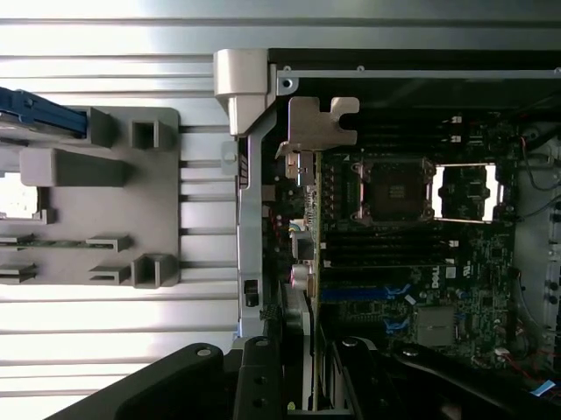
[request] The point at (367,282) closer than 80 centimetres to the lens? (Y/N)
[reply] Y
[request] How far is the point at (280,198) from me, looking through this camera, in cm? A rough figure will do. Don't use digits.
[reply] thirty-eight centimetres
[request] How much distance separates the camera from the point at (559,141), in cm? A rough figure will do. Don't use digits.
[reply] forty-one centimetres
[request] Between the point at (280,198) and the point at (559,141), what's the distance, in cm? A rough figure will do. Don't use digits.
[reply] thirty-four centimetres
[request] Along the viewing direction, how far away is the point at (358,18), in cm? A rough figure will do. Don't use digits.
[reply] thirty-nine centimetres
[request] Guess how far the point at (397,264) is from the lens. In cm, please. A rough figure will do. Don't use digits.
[reply] thirty-nine centimetres
[request] the camera and the point at (146,251) less than 31 centimetres apart? (Y/N)
[reply] N
[request] Depth of the point at (134,58) from the viewer, in cm? A rough figure will do. Don't use digits.
[reply] thirty-nine centimetres
